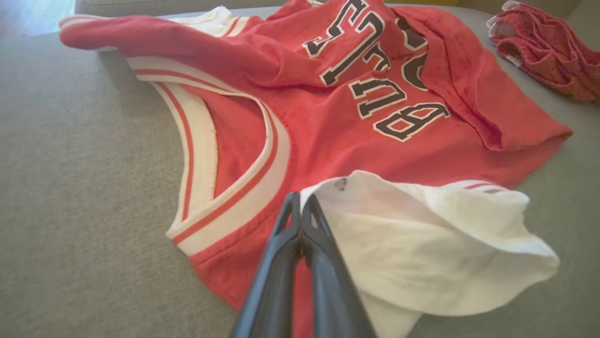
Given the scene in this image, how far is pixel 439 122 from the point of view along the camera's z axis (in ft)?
0.566

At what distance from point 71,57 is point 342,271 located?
0.888ft

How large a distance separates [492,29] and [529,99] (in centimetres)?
15.2

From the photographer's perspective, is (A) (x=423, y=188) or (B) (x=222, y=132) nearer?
(A) (x=423, y=188)

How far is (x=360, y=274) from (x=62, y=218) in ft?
0.487

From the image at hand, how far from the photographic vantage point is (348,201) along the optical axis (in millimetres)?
111

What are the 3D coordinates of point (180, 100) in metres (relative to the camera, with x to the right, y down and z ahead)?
(-0.082, -0.054, 0.155)

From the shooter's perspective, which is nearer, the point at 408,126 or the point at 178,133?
the point at 178,133

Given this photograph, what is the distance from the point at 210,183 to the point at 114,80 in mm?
131

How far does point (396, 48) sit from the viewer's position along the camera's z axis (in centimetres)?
18.1

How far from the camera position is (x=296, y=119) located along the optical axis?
153 millimetres

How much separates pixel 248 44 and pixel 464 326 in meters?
0.212

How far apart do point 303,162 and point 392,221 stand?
2.24 inches

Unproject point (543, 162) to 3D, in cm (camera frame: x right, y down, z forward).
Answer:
(20.1, -1.4, 18.1)

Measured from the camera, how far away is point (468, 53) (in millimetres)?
211

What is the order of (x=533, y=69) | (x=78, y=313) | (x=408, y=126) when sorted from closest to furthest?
(x=78, y=313) → (x=408, y=126) → (x=533, y=69)

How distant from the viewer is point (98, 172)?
0.125 m

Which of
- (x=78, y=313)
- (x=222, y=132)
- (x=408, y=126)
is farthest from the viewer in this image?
(x=408, y=126)

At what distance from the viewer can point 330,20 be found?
18.5 cm

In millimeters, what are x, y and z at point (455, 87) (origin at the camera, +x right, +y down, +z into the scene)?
(135, -80, 196)

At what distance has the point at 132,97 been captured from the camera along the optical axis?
159 mm

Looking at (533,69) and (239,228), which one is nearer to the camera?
(239,228)

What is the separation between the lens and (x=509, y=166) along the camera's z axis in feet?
0.543
